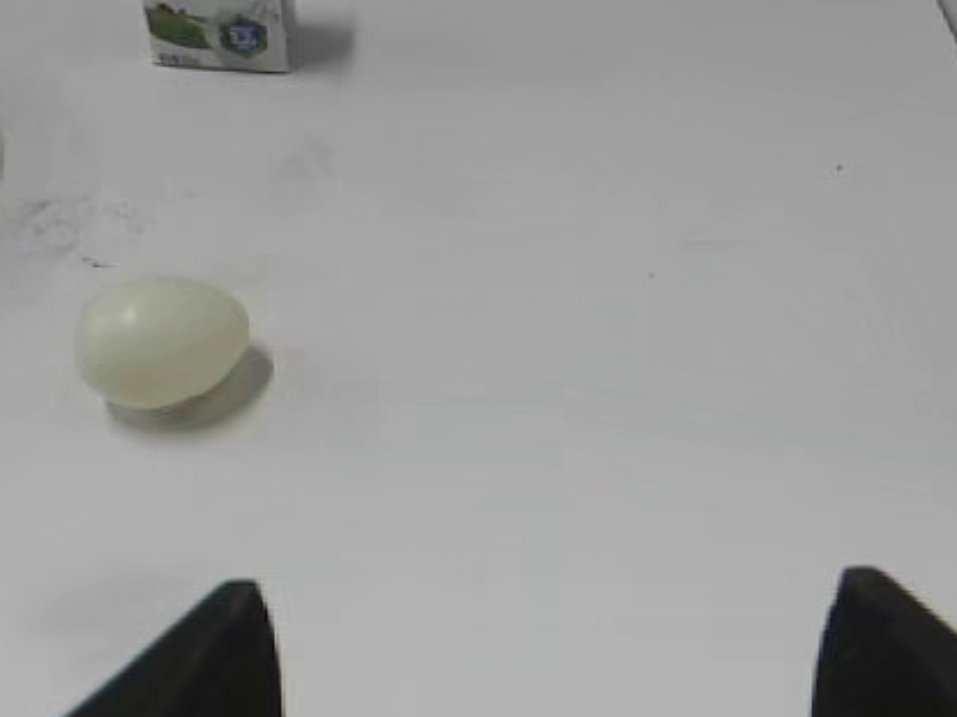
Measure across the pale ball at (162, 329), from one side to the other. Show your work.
Real size ≈ 4.4 cm
Edge pixels: (162, 277), (162, 406)
Size in pixels = 406 - 277 = 129 px
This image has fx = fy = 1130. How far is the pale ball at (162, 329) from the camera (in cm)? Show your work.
Distance from the camera = focal length · real size / size in pixels = 1130 · 4.4 / 129 = 38.5 cm
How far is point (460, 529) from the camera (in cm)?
38.7
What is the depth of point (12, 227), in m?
0.474
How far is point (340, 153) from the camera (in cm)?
50.7
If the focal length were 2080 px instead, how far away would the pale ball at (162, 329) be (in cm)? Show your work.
Distance from the camera = focal length · real size / size in pixels = 2080 · 4.4 / 129 = 70.9 cm
